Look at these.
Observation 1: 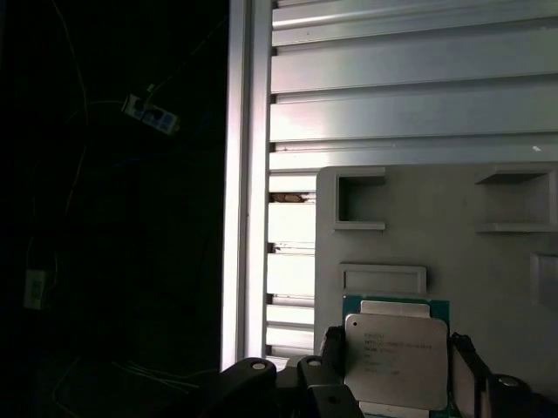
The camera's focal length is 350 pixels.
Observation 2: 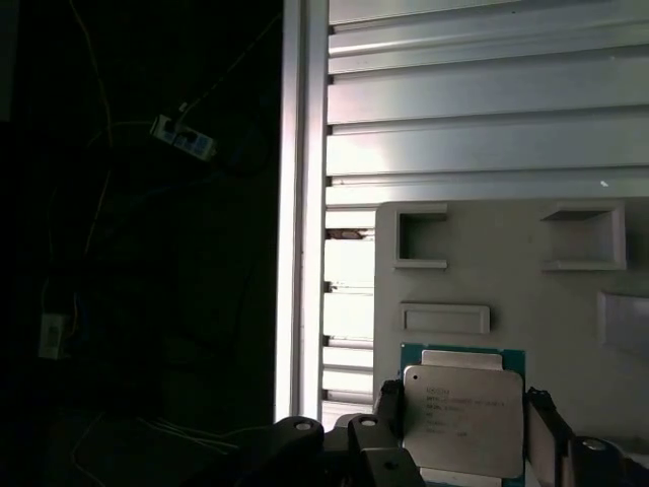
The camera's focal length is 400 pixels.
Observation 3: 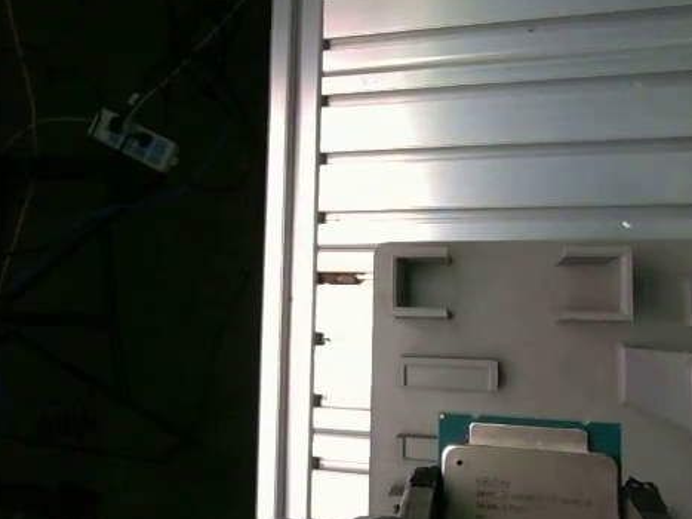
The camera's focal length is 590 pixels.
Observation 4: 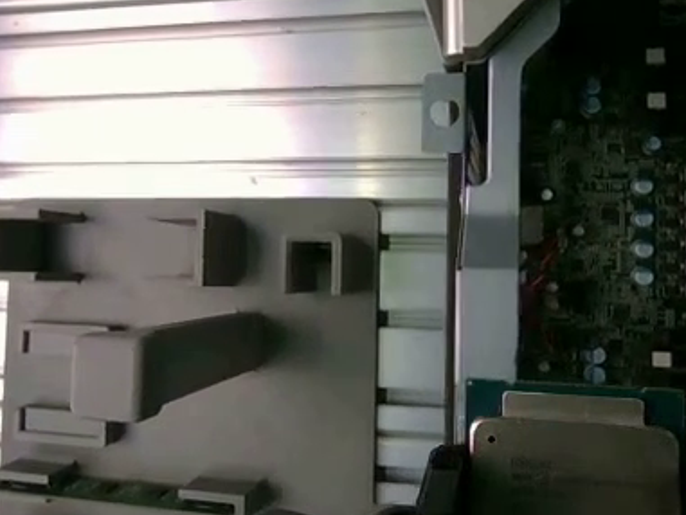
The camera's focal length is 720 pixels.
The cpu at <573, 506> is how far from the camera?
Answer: About 15cm
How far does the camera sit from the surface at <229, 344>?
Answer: About 33cm
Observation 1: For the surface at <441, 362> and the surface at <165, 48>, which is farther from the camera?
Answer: The surface at <165, 48>
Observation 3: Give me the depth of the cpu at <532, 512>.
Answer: About 14cm
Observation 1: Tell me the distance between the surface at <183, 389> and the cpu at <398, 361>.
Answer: About 116cm
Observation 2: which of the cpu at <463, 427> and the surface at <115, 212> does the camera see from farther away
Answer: The surface at <115, 212>
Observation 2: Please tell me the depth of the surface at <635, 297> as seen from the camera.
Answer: About 21cm
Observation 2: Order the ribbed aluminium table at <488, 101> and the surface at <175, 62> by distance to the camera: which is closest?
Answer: The ribbed aluminium table at <488, 101>
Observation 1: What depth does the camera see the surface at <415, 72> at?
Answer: About 25cm
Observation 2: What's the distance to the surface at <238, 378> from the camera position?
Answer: About 115cm
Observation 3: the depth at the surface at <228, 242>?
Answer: About 120cm
